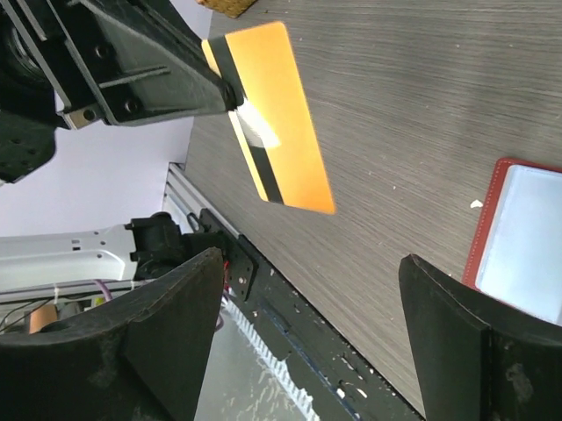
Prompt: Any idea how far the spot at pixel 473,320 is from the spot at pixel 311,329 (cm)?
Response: Approximately 39.8 cm

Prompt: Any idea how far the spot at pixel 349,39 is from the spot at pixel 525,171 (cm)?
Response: Approximately 24.2 cm

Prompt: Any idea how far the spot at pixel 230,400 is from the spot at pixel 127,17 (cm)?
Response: Approximately 58.3 cm

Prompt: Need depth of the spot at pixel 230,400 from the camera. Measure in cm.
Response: Approximately 61.3 cm

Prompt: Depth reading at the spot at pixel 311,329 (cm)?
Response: Approximately 45.3 cm

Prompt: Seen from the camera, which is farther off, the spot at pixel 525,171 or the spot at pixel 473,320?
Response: The spot at pixel 525,171

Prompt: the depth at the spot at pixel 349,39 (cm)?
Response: Approximately 40.1 cm

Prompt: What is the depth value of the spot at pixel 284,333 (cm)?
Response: Approximately 49.6 cm

